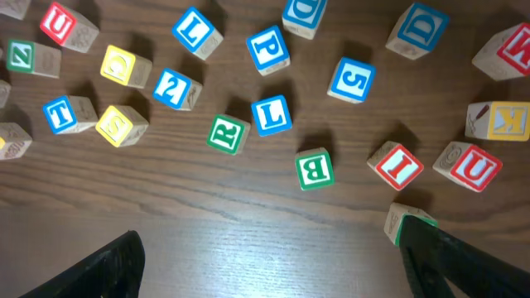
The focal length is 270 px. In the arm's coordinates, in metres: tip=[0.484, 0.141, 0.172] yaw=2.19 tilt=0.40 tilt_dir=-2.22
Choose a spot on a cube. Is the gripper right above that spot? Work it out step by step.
Cube: at (195, 32)
Where the gripper would land: (285, 173)
Error right in the image: about -0.078 m
Error up in the image: about 0.129 m
Image right, in the arm's axes = (cos(yaw), sin(yaw)) = (cos(2.19), sin(2.19)) = (-0.580, 0.814)
Image up, in the arm's axes = (-sin(yaw), cos(yaw)) = (-0.814, -0.580)
Move = error right * image right + error up * image up = -0.078 * (-0.580, 0.814) + 0.129 * (-0.814, -0.580) = (-0.060, -0.138) m
New position = tip + move = (0.484, 0.141) + (-0.060, -0.138) = (0.424, 0.003) m
Length of the move = sqrt((-0.060)^2 + (-0.138)^2) = 0.150 m
Lined up (within 0.02 m)? 0.150 >= 0.02, so no
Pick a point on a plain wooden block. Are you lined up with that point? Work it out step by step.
Plain wooden block: at (15, 139)
Where the gripper would land: (285, 173)
Error right in the image: about -0.287 m
Error up in the image: about 0.034 m
Image right, in the arm's axes = (cos(yaw), sin(yaw)) = (cos(2.19), sin(2.19)) = (-0.580, 0.814)
Image up, in the arm's axes = (-sin(yaw), cos(yaw)) = (-0.814, -0.580)
Move = error right * image right + error up * image up = -0.287 * (-0.580, 0.814) + 0.034 * (-0.814, -0.580) = (0.139, -0.253) m
New position = tip + move = (0.484, 0.141) + (0.139, -0.253) = (0.623, -0.112) m
Length of the move = sqrt(0.139^2 + (-0.253)^2) = 0.289 m
Lined up (within 0.02 m)? 0.289 >= 0.02, so no
